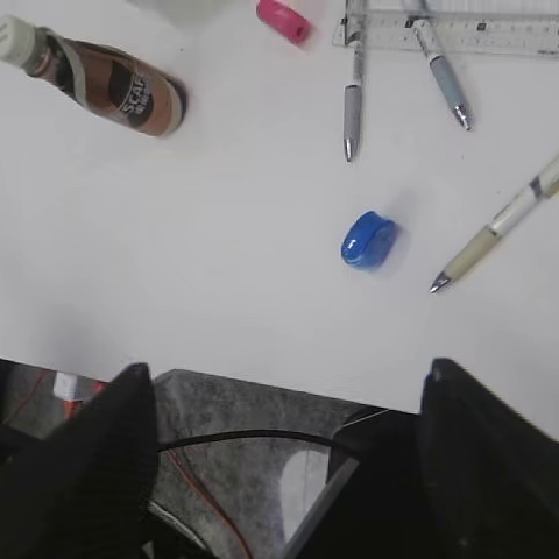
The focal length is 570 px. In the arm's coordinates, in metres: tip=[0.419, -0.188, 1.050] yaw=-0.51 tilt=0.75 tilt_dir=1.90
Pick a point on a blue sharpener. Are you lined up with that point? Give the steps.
Blue sharpener: at (369, 241)
Where the gripper would land if it went straight down: (535, 315)
Offset right in the image ≈ -0.096 m
Offset up in the image ≈ 0.048 m
Image right, in the arm's axes = (cos(yaw), sin(yaw)) = (cos(-0.51), sin(-0.51)) = (0.873, -0.488)
Image up, in the arm's axes = (-sin(yaw), cos(yaw)) = (0.488, 0.873)
Move = offset right × image right + offset up × image up = -0.096 × (0.873, -0.488) + 0.048 × (0.488, 0.873) = (-0.060, 0.089) m
New position = tip + move = (0.419, -0.188) + (-0.060, 0.089) = (0.359, -0.099) m
Distance to move = √((-0.060)² + 0.089²) = 0.107 m
Lined up (within 0.02 m)? 0.107 ≥ 0.02, so no
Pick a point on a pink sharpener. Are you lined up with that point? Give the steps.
Pink sharpener: at (294, 29)
Where the gripper would land if it went straight down: (535, 315)
Offset right in the image ≈ -0.166 m
Offset up in the image ≈ 0.217 m
Image right, in the arm's axes = (cos(yaw), sin(yaw)) = (cos(-0.51), sin(-0.51)) = (0.873, -0.488)
Image up, in the arm's axes = (-sin(yaw), cos(yaw)) = (0.488, 0.873)
Move = offset right × image right + offset up × image up = -0.166 × (0.873, -0.488) + 0.217 × (0.488, 0.873) = (-0.039, 0.270) m
New position = tip + move = (0.419, -0.188) + (-0.039, 0.270) = (0.380, 0.082) m
Distance to move = √((-0.039)² + 0.270²) = 0.273 m
Lined up (within 0.02 m)? 0.273 ≥ 0.02, so no
